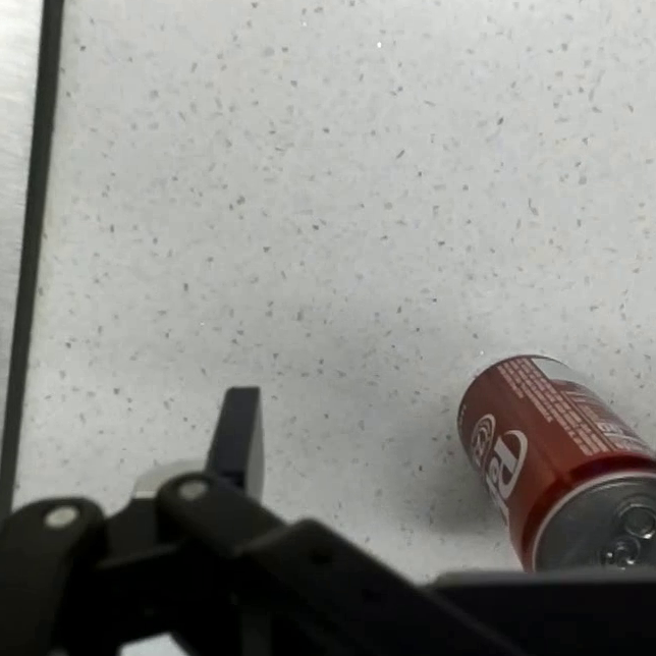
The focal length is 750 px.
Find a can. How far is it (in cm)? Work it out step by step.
Location: (594, 510)
Opposite edges: (509, 530), (640, 439)
Size in pixels = √((640 - 509)² + (530 - 439)²) = 160 px
Actual size ≈ 5.0 cm
Distance from the camera = focal length · actual size / size in pixels = 750 · 5.0 / 160 = 23.4 cm
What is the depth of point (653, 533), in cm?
22.2
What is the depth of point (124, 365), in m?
0.307
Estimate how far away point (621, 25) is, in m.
0.285
